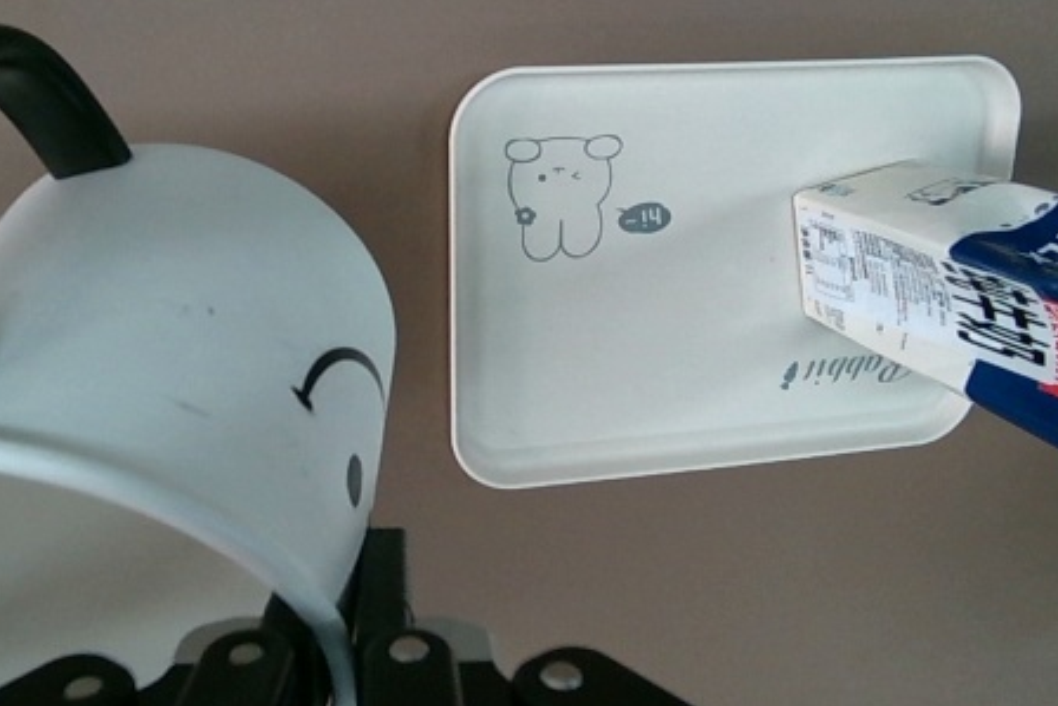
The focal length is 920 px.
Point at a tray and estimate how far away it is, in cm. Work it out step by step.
Location: (634, 341)
Opposite edges: (730, 65), (741, 464)
Size in the image = sqrt((741 - 730)^2 + (464 - 65)^2) = 399 px
True size: about 21.8 cm
Depth = focal length * true size / size in the image = 920 * 21.8 / 399 = 50.3 cm
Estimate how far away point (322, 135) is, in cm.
43.0
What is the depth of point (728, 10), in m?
0.446
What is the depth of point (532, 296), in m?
0.465
